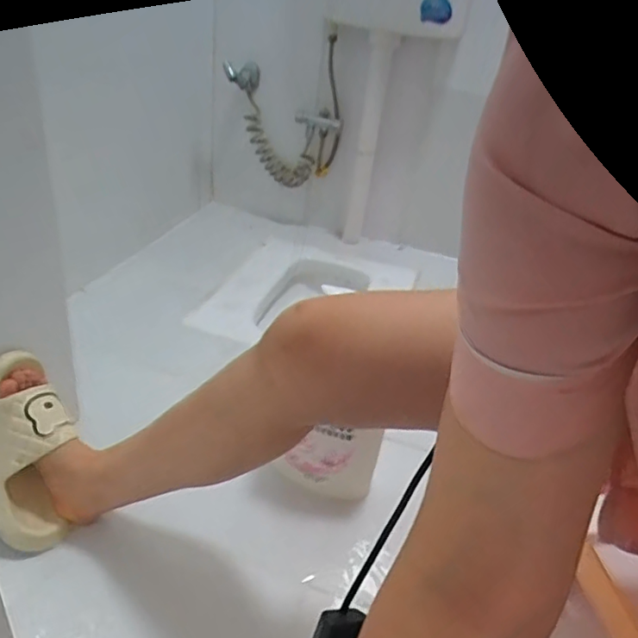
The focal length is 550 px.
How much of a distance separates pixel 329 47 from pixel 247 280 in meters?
0.657

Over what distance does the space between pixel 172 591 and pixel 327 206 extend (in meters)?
1.190

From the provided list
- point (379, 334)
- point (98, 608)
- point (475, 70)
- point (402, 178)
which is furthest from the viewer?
point (402, 178)

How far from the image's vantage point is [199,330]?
46.69 inches

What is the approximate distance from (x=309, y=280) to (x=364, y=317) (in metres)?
1.071

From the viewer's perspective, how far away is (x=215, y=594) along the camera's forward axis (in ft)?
2.154

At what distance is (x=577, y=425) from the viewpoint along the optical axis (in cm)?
24.1

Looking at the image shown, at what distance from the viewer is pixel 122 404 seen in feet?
3.821

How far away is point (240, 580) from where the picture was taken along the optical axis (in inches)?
26.77

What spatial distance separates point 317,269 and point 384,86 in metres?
0.520

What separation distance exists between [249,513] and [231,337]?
55.0 cm

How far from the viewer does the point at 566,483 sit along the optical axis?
24.9 cm

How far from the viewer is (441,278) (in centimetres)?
151.8

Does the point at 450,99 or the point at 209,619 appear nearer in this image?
the point at 209,619

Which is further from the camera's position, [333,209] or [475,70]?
[333,209]

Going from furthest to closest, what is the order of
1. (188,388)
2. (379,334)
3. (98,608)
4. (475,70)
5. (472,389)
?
(475,70)
(188,388)
(98,608)
(379,334)
(472,389)

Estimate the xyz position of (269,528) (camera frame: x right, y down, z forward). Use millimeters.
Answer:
(-67, 284, 749)

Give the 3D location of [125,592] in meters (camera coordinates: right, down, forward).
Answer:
(-0.224, 0.317, 0.641)

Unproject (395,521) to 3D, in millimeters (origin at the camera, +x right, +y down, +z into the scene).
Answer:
(49, 131, 358)

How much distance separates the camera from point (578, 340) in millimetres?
227

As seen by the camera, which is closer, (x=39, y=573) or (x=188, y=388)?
(x=39, y=573)

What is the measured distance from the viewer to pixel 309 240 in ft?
5.255

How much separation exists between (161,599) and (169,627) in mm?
38
